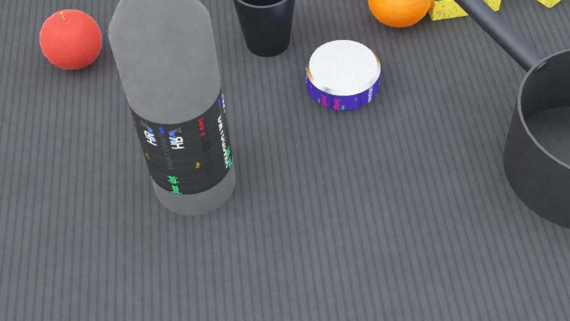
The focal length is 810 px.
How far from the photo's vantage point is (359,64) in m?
0.924

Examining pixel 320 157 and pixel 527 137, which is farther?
pixel 320 157

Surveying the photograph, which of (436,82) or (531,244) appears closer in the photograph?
(531,244)

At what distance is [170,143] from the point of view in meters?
0.754

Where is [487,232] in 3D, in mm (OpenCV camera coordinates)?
(206, 74, 830)

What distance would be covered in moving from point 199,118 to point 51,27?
300mm

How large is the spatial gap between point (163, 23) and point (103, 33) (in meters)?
0.390

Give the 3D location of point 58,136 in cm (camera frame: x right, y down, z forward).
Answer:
(-25.7, -2.7, 92.5)

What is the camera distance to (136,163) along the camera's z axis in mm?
899

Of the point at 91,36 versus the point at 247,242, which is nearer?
the point at 247,242

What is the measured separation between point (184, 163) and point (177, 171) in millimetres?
16

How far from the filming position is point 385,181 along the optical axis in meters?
0.871

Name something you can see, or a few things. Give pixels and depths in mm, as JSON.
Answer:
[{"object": "can", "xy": [343, 75], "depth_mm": 915}]

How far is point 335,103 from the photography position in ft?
3.006

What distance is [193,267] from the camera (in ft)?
2.691

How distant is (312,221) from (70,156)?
11.17 inches

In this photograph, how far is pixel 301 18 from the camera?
1.020 meters

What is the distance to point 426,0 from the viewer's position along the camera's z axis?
3.156 ft
